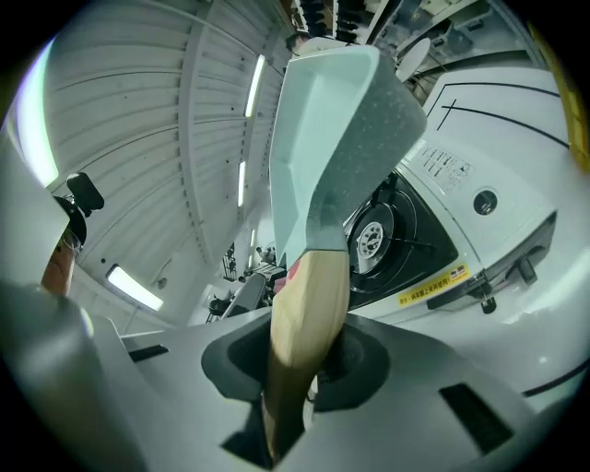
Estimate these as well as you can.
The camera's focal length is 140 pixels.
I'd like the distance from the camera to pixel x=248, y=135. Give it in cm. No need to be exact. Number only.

332

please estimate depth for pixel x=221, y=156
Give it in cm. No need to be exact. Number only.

281

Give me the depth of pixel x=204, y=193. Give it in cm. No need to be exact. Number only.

275

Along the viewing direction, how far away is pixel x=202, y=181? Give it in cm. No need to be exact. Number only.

253

